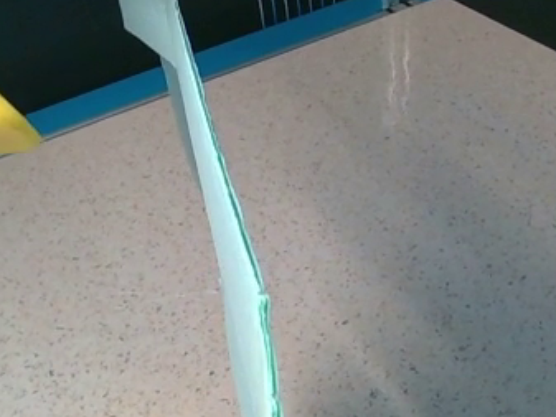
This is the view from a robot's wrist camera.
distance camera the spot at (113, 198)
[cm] Roughly 63cm.
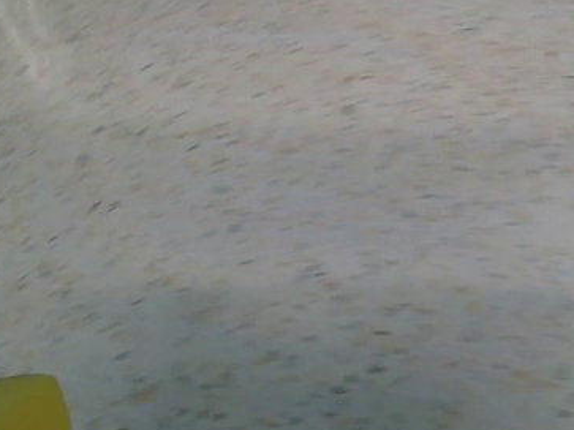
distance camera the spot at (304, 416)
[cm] Roughly 17cm.
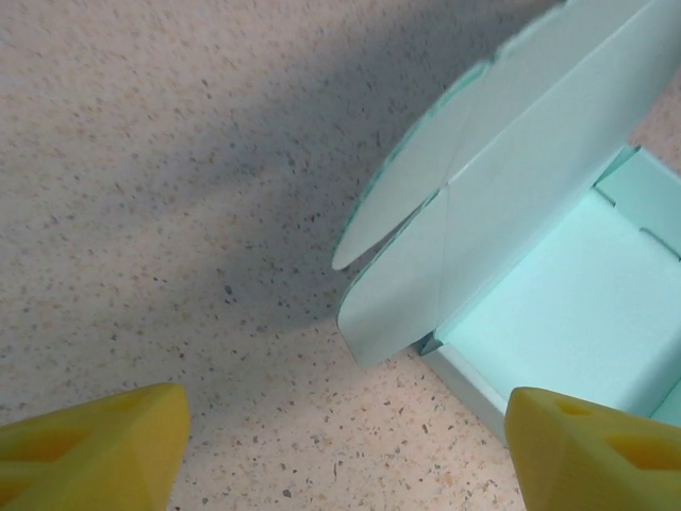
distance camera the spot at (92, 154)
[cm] Roughly 25cm.
